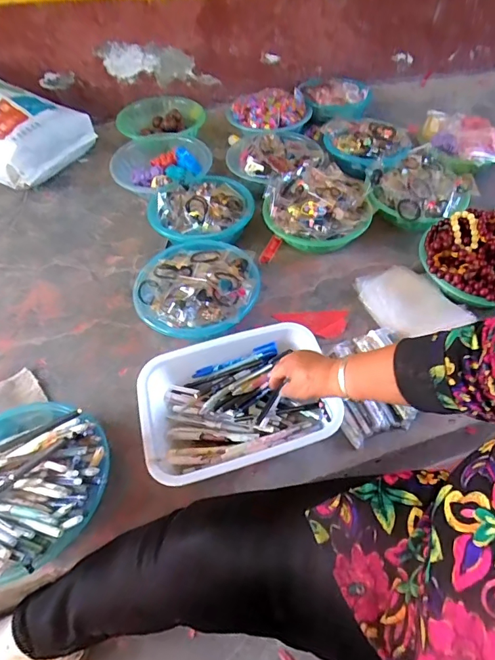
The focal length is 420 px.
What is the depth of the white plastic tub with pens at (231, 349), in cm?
66.6
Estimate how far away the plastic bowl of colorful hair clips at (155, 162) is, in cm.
107.9
